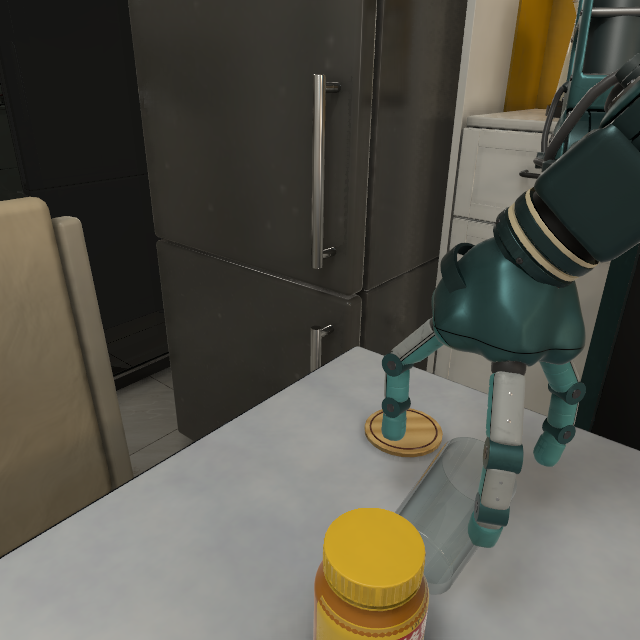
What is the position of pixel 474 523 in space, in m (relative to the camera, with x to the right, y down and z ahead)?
(0.091, 0.120, 0.319)

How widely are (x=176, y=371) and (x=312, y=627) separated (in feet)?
4.337

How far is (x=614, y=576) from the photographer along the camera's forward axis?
40.4 centimetres

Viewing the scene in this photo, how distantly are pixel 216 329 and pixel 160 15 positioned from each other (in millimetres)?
732

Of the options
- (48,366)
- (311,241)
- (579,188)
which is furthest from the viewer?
(311,241)

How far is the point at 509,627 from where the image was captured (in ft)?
1.198

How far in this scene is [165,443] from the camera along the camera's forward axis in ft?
5.726

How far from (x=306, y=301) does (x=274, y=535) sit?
0.765 metres

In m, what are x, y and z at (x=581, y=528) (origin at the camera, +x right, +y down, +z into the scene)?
(0.216, 0.172, 0.446)

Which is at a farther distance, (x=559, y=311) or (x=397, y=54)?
(x=397, y=54)

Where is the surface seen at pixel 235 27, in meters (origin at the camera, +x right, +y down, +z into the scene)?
(-0.165, -0.571, 1.054)

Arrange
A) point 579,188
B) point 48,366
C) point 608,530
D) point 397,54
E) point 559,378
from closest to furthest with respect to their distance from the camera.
point 579,188 < point 559,378 < point 608,530 < point 48,366 < point 397,54

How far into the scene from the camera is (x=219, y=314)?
4.547 feet

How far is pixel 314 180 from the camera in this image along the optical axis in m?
0.972

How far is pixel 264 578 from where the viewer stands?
398mm

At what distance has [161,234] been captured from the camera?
143.8 cm

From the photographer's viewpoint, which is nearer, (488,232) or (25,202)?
(25,202)

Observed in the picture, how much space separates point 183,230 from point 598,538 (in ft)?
3.827

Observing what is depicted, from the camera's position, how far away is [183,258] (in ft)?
4.622

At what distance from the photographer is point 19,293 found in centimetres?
63.9

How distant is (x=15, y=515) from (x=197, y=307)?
801 millimetres

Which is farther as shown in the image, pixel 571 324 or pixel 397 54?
pixel 397 54

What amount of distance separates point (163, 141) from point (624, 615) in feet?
4.182
